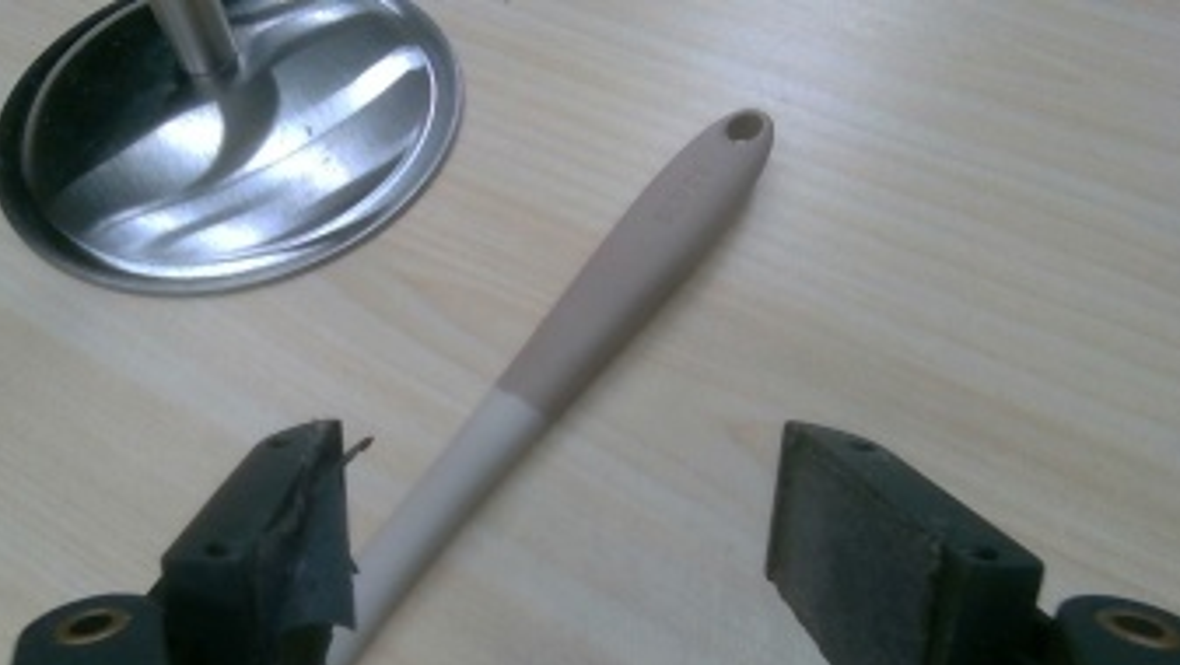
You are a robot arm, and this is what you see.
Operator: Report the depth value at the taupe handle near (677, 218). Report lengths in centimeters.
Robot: 20.3 cm
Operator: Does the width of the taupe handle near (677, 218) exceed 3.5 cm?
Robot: no
